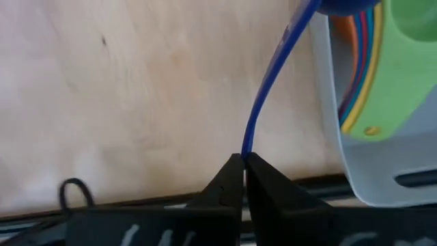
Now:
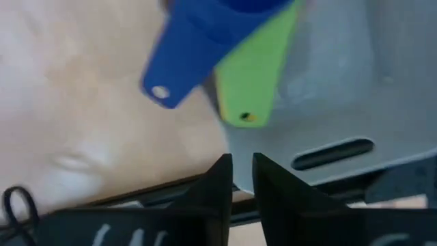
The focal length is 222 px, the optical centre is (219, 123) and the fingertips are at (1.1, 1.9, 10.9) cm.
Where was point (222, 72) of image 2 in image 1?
[374, 86]
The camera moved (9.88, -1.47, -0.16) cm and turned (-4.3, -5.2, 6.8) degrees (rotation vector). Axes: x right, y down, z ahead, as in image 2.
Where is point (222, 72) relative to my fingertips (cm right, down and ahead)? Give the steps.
Same point in image 1: (374, 86)
Lens distortion: small
Corrected for the turn = (374, 86) rotated by (4.3, 5.2, -6.8) degrees = (402, 44)
Shift in x = 402 − 222 = 180 px
Pixels from centre = 402 − 219 = 183 px
Depth = (focal length × move right − pixels from centre × move ahead) / shift = (222 × 9.88 − 183 × (-0.16)) / 180 = (2193.36 − (-29.28)) / 180 = 2222.64 / 180 = 12.3 cm
Right of the camera = (x − centre x) × depth / focal length = (222 − 219) × 12.3 / 222 = 0.2 cm
Down from the camera = (y − centre y) × depth / focal length = (72 − 123) × 12.3 / 222 = -2.8 cm
From the fingertips = (right, down, depth) − fingertips = (0.2, -2.8, 12.3) − (1.1, 1.9, 10.9) = (-0.9, -4.7, 1.4) cm
Between the fingers? no
